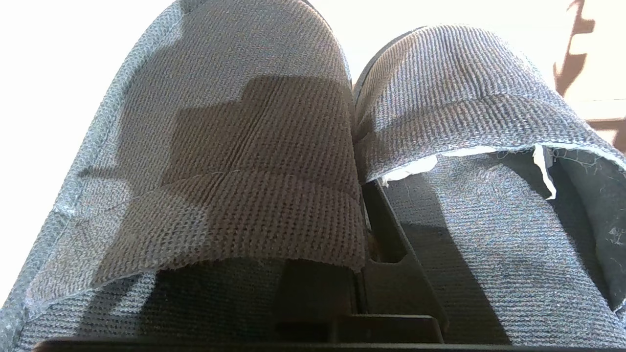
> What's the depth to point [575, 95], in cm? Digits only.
39.8
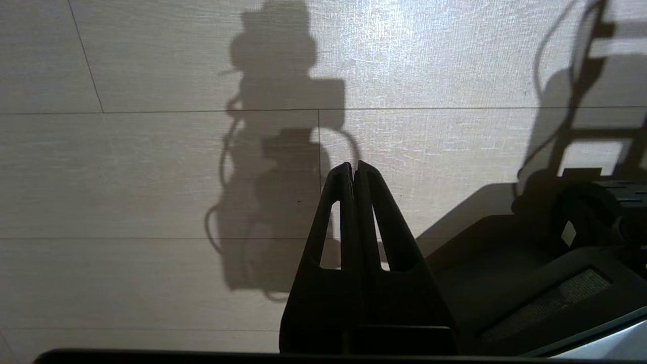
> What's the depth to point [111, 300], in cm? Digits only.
55.8
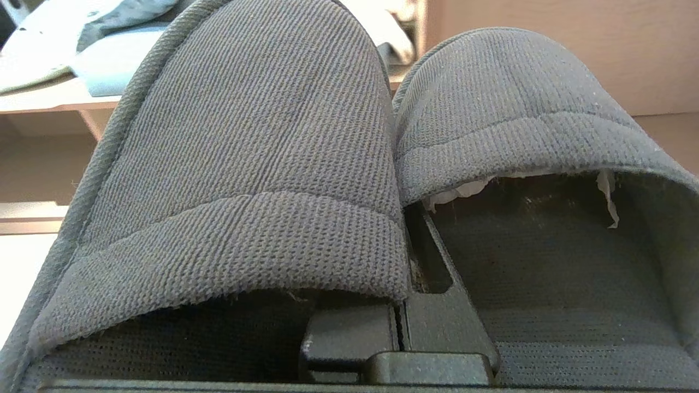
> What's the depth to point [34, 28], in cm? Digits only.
90.6
